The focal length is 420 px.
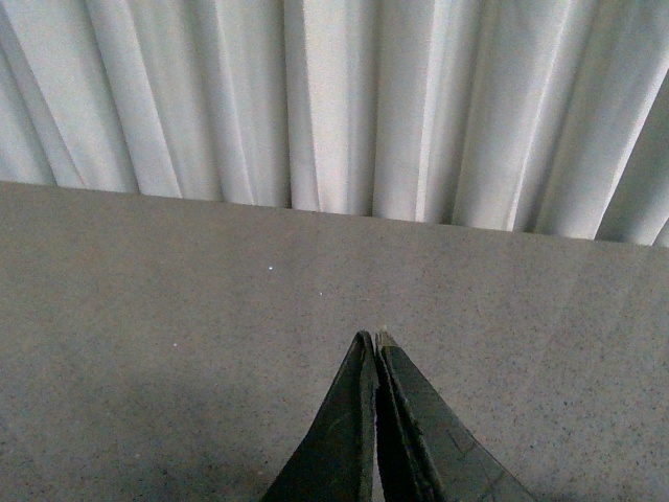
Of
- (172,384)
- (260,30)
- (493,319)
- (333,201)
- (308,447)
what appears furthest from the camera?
(333,201)

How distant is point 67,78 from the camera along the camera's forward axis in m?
0.612

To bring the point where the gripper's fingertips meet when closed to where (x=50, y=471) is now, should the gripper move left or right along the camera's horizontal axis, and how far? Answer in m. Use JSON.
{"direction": "left", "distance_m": 0.231}

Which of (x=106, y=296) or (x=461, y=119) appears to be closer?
(x=106, y=296)

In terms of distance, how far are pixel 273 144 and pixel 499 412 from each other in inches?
18.89

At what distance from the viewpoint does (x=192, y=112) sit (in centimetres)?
63.6

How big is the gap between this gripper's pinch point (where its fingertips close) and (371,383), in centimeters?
2.2

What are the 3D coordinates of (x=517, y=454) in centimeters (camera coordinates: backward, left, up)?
(-34.0, -15.1, -16.2)

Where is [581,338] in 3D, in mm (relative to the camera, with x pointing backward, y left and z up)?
(-459, -274, -90)

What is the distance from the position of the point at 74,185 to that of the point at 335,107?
0.509 metres

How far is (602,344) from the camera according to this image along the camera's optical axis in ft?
1.476

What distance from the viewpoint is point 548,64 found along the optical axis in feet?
1.673

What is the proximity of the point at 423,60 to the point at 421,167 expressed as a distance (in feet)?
0.493

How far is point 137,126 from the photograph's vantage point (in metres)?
0.641

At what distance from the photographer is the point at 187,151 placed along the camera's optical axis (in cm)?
67.4

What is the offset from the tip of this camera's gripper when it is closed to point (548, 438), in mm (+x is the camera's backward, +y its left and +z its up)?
(-251, -174, -134)

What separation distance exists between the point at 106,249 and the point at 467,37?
0.578 meters

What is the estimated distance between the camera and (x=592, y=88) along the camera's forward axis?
534 mm

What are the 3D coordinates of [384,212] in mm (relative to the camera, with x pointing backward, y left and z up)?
(-670, -80, 71)

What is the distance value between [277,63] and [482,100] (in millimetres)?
285

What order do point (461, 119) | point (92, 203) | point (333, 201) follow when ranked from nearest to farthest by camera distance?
point (461, 119) → point (333, 201) → point (92, 203)

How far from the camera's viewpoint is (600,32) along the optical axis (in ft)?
1.653

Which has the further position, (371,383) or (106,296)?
(106,296)

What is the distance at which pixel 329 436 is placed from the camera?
0.216 feet

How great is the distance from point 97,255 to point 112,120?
0.234 meters

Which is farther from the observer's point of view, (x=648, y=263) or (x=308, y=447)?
(x=648, y=263)

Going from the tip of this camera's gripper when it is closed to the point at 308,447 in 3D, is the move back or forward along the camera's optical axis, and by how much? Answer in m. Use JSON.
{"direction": "back", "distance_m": 0.038}
